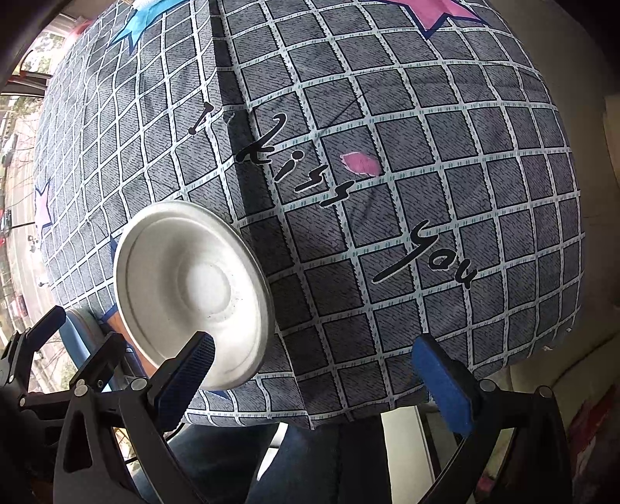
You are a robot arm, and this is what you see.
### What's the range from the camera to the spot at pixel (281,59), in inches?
6.8 inches

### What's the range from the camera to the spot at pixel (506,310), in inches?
7.7 inches

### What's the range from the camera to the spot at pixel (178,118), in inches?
7.9 inches

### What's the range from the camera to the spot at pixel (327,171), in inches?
7.9 inches

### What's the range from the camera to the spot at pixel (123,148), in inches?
8.4 inches

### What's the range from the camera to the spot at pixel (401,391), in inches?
8.9 inches

